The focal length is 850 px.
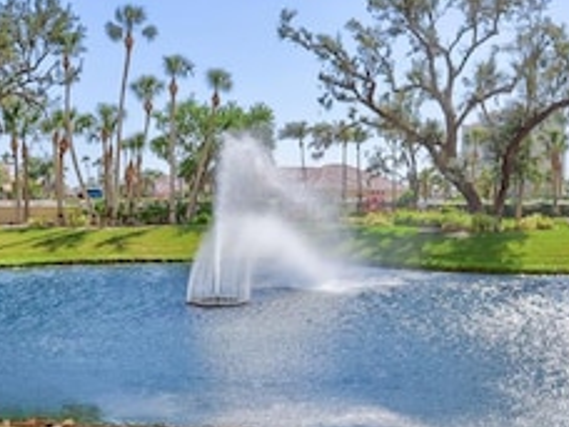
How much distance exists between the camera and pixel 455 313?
26.2m

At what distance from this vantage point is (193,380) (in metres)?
17.5

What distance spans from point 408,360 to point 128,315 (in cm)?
1007

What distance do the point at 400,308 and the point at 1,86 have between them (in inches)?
1310

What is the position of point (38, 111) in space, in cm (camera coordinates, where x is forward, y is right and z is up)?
(6717, -1976, 819)

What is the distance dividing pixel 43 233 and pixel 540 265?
2708cm

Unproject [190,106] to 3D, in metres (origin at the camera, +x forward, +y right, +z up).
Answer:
(78.55, -8.78, 9.95)

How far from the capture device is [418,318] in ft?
82.8

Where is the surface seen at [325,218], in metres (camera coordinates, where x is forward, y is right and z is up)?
(52.92, 2.48, -0.32)

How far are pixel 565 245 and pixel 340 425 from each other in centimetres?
3273

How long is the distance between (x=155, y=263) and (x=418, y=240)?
14157 millimetres

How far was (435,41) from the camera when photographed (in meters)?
50.9

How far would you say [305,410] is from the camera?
1514 cm

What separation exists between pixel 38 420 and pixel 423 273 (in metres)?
27.0

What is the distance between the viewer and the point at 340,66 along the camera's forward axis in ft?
169

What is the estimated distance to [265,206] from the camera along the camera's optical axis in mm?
38753

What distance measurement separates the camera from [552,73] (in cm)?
5010

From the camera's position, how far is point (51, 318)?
1001 inches
